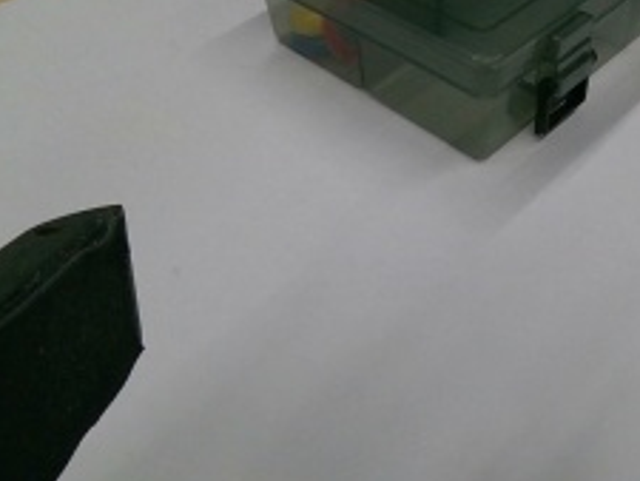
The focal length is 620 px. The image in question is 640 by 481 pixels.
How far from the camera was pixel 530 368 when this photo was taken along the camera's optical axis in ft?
0.559

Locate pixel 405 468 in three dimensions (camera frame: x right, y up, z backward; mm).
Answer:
(23, -59, -160)

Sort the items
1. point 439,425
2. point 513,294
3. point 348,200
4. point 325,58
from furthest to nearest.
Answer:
point 325,58
point 348,200
point 513,294
point 439,425

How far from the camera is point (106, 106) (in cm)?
27.9

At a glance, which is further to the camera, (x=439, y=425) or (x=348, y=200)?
(x=348, y=200)

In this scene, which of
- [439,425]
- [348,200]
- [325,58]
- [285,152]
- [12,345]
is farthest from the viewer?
[325,58]

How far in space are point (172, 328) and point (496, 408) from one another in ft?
0.332

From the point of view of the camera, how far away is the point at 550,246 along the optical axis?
19.6 cm

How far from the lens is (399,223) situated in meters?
0.211

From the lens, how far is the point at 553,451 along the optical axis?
6.12 inches

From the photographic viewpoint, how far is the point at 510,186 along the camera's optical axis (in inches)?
8.42

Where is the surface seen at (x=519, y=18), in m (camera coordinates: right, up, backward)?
(0.067, 0.075, -0.199)

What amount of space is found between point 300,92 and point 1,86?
0.465ft

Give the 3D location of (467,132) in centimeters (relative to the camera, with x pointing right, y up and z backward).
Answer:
(5.4, 3.9, -21.7)

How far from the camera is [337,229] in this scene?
8.46 inches

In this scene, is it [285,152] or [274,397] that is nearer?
[274,397]

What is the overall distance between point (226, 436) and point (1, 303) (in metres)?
0.114

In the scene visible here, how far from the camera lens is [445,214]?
21.1cm

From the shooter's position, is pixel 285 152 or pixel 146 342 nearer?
pixel 146 342

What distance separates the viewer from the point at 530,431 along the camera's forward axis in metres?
0.160

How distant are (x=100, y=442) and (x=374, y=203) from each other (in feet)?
0.368

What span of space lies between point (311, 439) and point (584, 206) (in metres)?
0.119

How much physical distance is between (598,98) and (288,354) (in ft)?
0.522
